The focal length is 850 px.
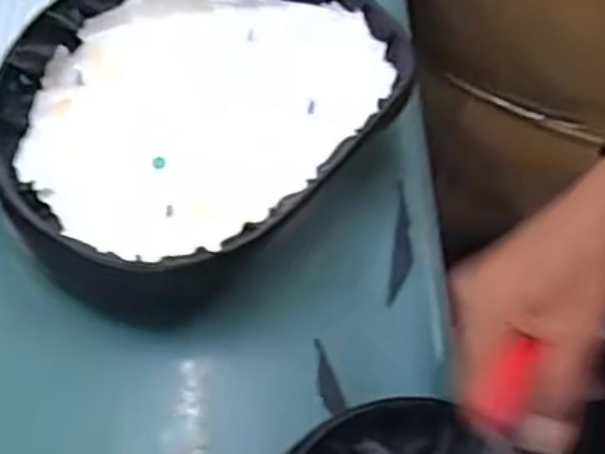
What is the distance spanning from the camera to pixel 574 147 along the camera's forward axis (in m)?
0.910

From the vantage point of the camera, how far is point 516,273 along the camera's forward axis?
1.323 ft

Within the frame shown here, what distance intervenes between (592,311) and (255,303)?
204mm

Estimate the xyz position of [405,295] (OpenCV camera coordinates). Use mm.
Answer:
(65, 47, 582)

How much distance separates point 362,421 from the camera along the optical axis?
1.423 ft

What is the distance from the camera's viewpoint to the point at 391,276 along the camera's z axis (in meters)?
0.578

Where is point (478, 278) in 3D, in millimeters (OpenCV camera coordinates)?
(79, 25, 411)

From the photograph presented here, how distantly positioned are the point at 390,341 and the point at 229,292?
0.117 metres

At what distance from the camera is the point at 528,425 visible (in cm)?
40.4

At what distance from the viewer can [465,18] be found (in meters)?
0.841

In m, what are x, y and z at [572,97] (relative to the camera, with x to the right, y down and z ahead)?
(0.249, -0.120, 0.866)

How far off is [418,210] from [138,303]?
0.212m

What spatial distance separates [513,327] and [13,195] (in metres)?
0.289

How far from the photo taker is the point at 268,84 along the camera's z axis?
59.4cm

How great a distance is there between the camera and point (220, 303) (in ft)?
1.719

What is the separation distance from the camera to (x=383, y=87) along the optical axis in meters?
0.594

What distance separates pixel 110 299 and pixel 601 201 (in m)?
0.280
